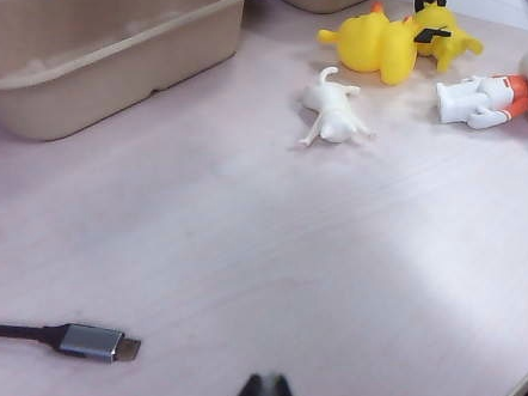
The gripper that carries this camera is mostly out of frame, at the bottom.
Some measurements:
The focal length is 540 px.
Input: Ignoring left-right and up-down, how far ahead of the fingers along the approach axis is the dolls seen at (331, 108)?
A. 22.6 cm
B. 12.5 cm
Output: A.
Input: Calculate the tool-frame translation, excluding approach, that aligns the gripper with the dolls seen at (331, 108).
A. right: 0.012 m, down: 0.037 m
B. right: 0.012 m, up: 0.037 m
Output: A.
